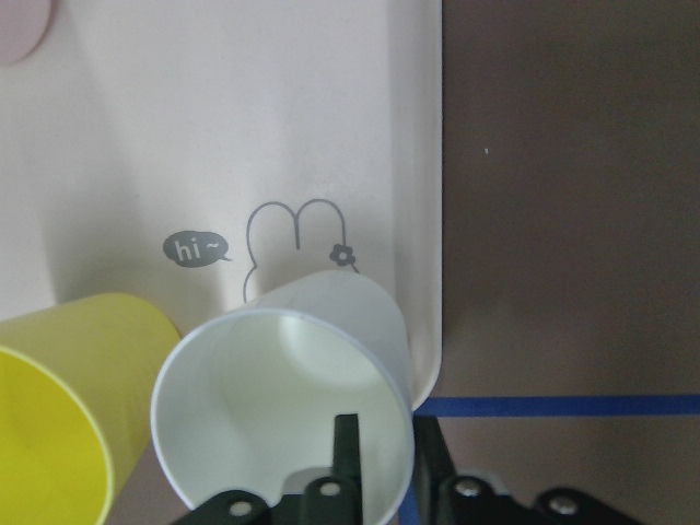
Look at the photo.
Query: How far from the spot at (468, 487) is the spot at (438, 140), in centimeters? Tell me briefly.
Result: The 3D distance between the spot at (438, 140) and the spot at (468, 487) comes to 13.0 cm.
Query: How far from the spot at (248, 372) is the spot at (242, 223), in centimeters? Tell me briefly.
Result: The 3D distance between the spot at (242, 223) and the spot at (248, 372) comes to 6.3 cm.
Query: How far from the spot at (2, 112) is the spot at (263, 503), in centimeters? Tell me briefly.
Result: The 3D distance between the spot at (263, 503) and the spot at (2, 112) comes to 19.6 cm.
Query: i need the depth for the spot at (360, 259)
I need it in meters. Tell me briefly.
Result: From the lens, the spot at (360, 259) is about 0.214 m away.
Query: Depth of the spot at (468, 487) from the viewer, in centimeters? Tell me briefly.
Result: From the lens, the spot at (468, 487) is about 11.3 cm away.
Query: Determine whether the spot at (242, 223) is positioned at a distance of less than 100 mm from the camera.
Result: No.
